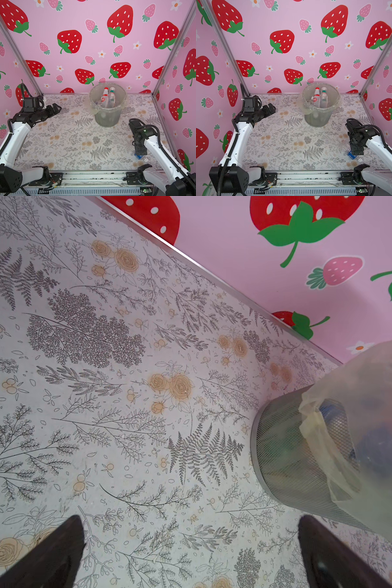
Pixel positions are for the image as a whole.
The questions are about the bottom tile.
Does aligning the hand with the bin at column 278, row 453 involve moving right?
Yes.

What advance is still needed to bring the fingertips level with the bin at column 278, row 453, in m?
Around 0.221 meters to go.

